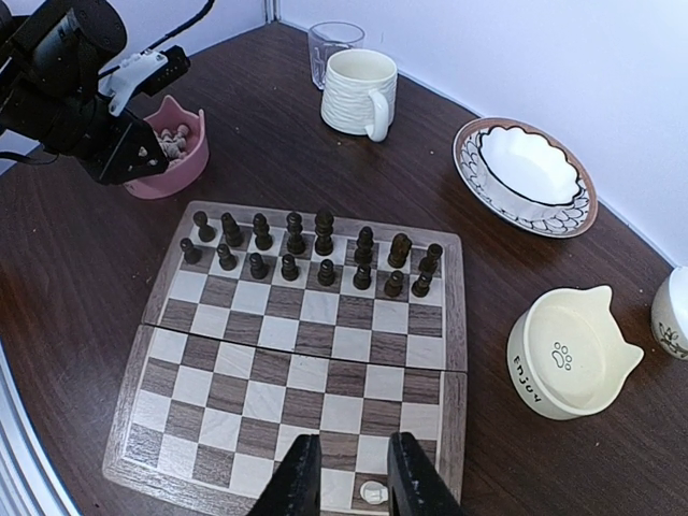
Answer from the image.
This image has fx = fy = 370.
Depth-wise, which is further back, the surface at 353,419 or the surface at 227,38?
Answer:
The surface at 227,38.
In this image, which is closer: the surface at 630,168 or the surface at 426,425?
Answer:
The surface at 426,425.
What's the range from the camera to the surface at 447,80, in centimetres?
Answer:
About 54.6 centimeters.
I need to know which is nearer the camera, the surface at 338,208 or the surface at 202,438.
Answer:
The surface at 202,438.
